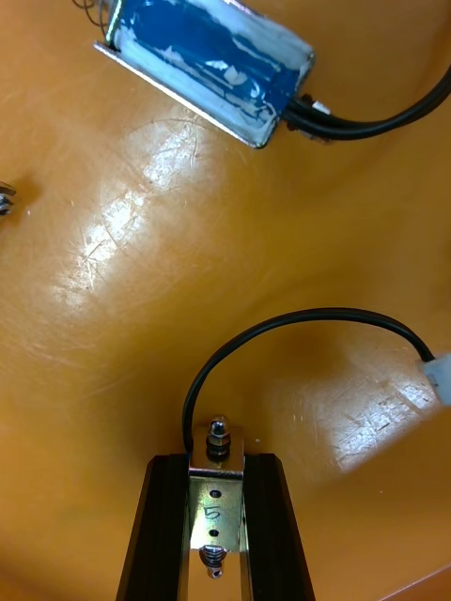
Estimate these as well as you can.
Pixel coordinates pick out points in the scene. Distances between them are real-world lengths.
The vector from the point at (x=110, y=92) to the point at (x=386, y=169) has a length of 2.2 inches.
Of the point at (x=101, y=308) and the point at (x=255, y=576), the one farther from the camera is the point at (x=101, y=308).
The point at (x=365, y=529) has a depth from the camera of 4.4 inches.
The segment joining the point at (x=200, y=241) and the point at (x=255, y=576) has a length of 2.5 inches.
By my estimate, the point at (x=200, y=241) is 3.1 inches from the camera.
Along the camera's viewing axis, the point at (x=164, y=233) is 3.1 inches out.
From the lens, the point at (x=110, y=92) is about 2.7 inches away.
